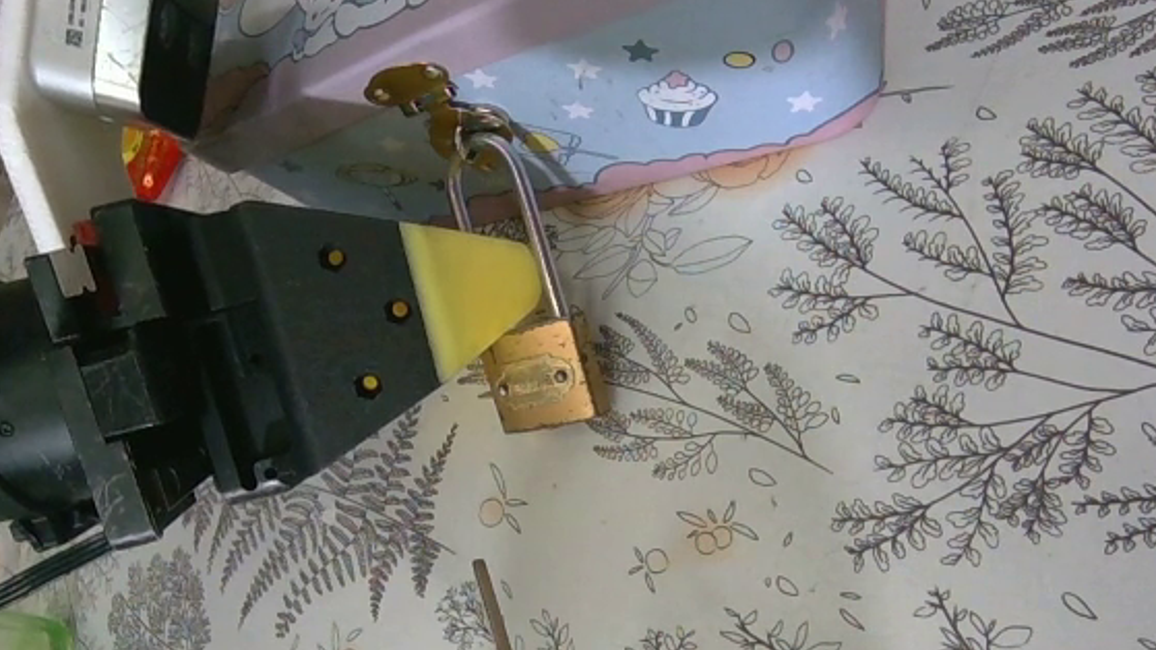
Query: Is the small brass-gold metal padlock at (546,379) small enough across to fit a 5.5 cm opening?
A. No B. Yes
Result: B. Yes
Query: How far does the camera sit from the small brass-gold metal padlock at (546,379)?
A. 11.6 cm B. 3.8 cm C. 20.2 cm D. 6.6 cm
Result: C. 20.2 cm
